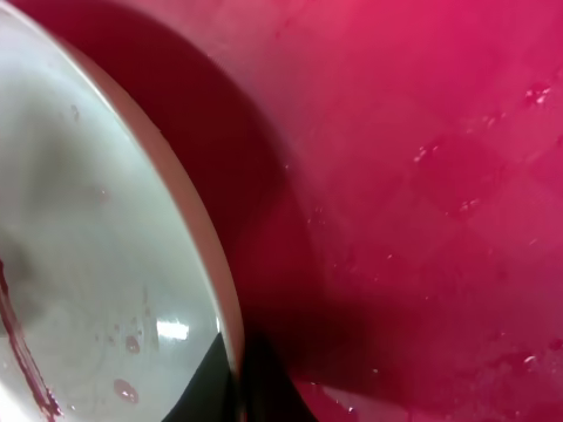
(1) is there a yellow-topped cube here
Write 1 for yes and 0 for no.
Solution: 0
(2) Where in the image do you see the plate, and how far from the camera (in inches)? Answer "absent" if you can't see it.
Solution: (x=81, y=235), 4.0 in
